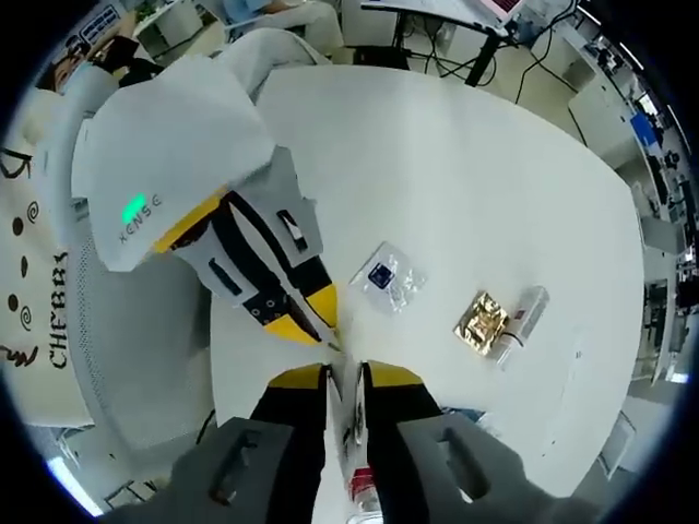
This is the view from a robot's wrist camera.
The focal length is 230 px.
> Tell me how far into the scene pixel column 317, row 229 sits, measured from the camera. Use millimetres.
about 129 mm
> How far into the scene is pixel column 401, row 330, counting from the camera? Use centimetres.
about 24.3 cm
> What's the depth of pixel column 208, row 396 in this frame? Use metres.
about 0.252 m
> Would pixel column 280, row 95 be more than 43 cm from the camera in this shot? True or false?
false
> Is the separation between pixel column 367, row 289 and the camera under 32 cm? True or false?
true
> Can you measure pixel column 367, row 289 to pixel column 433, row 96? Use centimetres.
about 32.2 cm
